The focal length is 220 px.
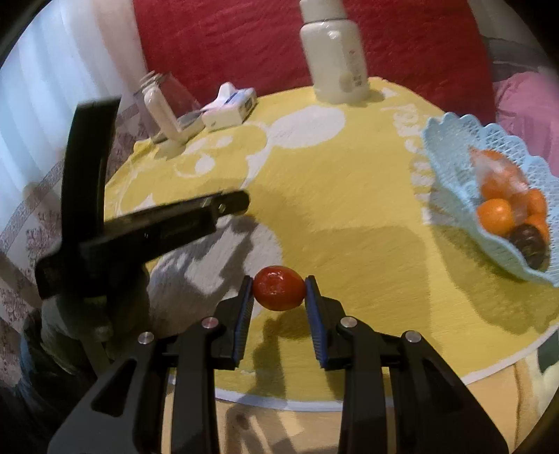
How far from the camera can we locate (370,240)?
0.164 m

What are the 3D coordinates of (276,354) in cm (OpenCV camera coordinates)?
(0.0, 8.3, 12.5)

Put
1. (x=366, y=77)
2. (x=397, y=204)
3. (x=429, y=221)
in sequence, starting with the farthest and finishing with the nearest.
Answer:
(x=366, y=77), (x=397, y=204), (x=429, y=221)

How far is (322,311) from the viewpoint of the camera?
0.087 m

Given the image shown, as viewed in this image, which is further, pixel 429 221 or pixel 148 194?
pixel 148 194

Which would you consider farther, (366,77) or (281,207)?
(366,77)

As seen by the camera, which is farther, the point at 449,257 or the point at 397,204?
the point at 397,204

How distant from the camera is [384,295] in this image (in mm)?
132

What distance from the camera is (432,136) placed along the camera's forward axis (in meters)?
0.149

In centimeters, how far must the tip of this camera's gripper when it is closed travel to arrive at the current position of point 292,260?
4.8

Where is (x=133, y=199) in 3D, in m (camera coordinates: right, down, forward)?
(-0.278, -0.057, 0.349)

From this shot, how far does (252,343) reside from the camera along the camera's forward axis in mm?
134

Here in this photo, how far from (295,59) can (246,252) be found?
88.3cm

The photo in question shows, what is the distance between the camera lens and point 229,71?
0.760m

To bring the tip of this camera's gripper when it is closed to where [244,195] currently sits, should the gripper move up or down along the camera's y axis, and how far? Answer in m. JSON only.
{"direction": "up", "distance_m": 0.067}

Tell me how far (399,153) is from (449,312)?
0.195 m

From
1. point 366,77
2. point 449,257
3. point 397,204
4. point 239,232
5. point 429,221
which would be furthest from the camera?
point 366,77

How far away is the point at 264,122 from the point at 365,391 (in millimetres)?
425

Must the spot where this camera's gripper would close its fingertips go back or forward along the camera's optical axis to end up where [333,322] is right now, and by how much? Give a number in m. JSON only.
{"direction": "back", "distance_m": 0.050}

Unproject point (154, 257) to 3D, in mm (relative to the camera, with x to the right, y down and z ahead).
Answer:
(-65, 15, 100)

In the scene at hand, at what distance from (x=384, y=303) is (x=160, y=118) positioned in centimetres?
47.2

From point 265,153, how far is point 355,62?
26.2 cm

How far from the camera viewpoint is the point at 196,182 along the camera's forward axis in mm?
308

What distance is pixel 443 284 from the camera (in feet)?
0.390

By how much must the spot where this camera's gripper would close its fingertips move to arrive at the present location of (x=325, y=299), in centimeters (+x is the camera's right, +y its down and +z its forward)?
(2.2, -0.3, -3.3)

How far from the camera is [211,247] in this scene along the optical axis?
0.211m

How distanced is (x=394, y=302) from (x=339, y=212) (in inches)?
3.82
